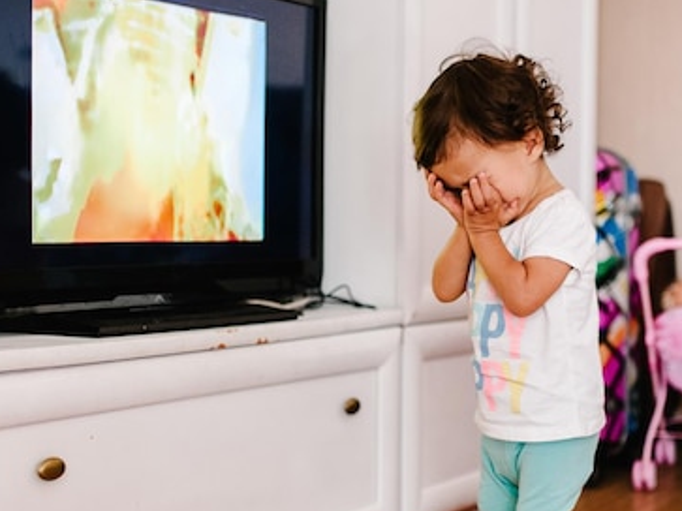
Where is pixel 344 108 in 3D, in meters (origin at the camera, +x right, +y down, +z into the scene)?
(0.01, -0.29, 2.50)

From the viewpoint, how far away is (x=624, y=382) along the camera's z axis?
129 inches

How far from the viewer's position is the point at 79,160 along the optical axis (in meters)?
1.92

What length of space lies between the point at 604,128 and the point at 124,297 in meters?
2.29

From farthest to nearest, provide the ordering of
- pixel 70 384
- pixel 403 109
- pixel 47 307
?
1. pixel 403 109
2. pixel 47 307
3. pixel 70 384

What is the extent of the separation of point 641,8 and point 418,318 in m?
1.88

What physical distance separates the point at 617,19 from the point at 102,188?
2.42 m

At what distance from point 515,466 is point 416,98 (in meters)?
0.85

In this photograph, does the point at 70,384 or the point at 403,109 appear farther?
the point at 403,109

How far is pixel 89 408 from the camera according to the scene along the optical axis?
5.70 feet

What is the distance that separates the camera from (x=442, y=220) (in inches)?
101

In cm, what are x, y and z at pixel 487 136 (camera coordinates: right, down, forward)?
(21, -17, 177)

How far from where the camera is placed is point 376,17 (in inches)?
96.6

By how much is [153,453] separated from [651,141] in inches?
97.1

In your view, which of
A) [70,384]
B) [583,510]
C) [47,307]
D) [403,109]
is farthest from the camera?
[583,510]

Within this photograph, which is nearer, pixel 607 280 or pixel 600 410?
pixel 600 410

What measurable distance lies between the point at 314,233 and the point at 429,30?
474 mm

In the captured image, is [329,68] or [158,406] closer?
[158,406]

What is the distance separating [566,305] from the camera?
1.86m

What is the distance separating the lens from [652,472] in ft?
10.3

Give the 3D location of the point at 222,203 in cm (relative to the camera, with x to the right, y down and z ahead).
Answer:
(-21, -9, 221)

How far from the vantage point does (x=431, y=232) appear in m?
2.52

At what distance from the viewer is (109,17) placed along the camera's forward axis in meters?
1.95
